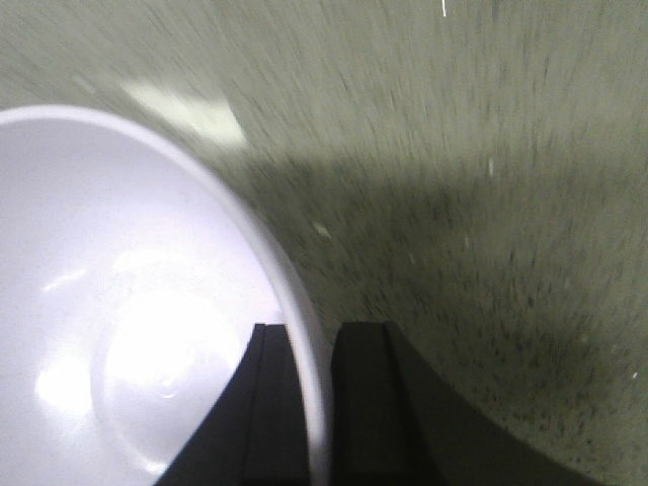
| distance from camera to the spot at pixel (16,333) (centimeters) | 15 |
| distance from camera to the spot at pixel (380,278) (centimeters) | 24 |
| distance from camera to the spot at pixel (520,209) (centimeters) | 24 |
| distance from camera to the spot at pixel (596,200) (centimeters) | 24 |
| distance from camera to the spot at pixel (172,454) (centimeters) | 15 |
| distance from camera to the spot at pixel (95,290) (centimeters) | 16 |
